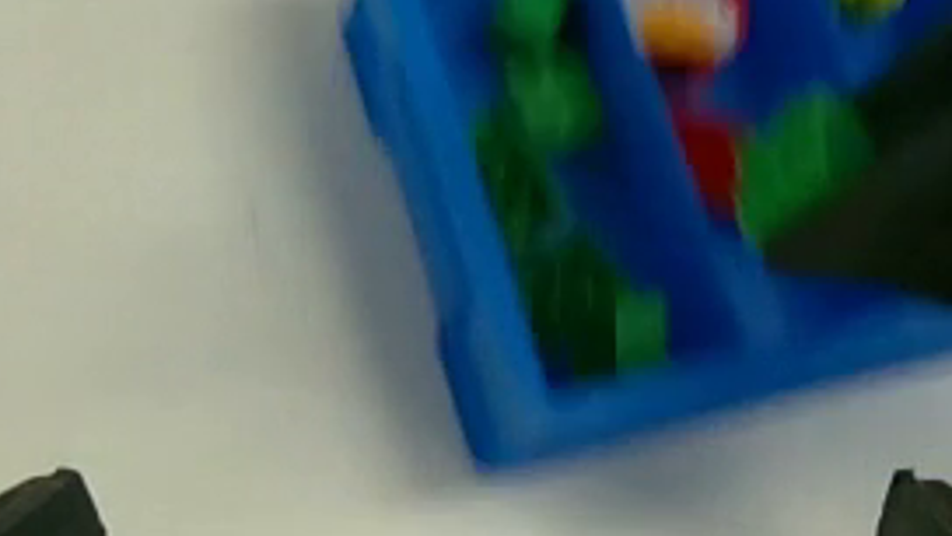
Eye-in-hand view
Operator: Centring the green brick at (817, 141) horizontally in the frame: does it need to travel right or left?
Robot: Left.
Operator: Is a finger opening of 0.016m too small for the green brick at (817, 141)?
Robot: Yes.
